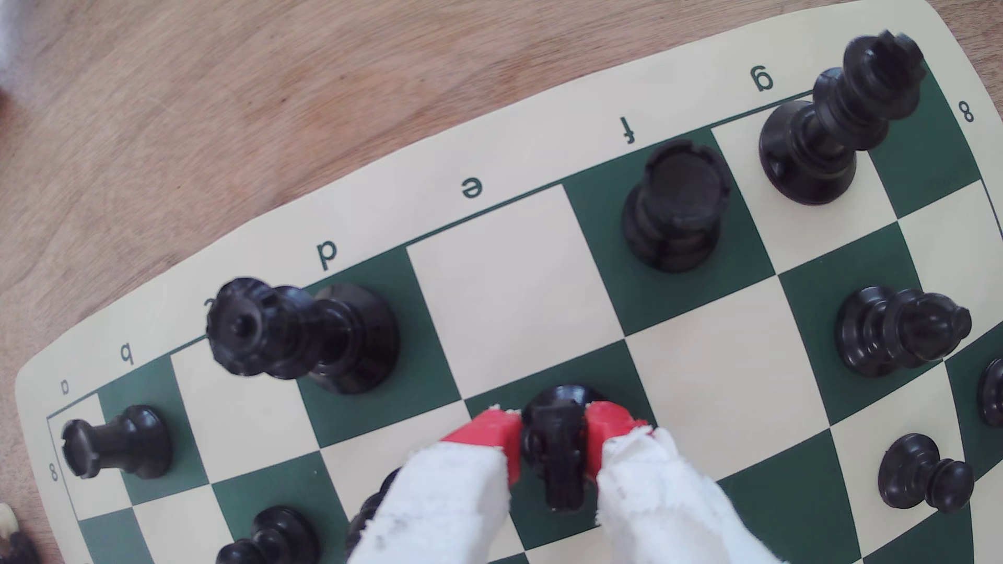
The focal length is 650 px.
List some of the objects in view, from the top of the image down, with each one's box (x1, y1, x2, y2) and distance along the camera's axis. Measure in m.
green and white chessboard: [16, 0, 1003, 564], 0.142 m
black pawn chess piece: [759, 30, 926, 205], 0.121 m
black pawn chess piece: [621, 139, 732, 273], 0.106 m
black pawn chess piece: [206, 278, 400, 394], 0.128 m
black pawn chess piece: [836, 286, 972, 377], 0.117 m
black pawn chess piece: [62, 405, 172, 479], 0.135 m
black pawn chess piece: [878, 433, 974, 513], 0.115 m

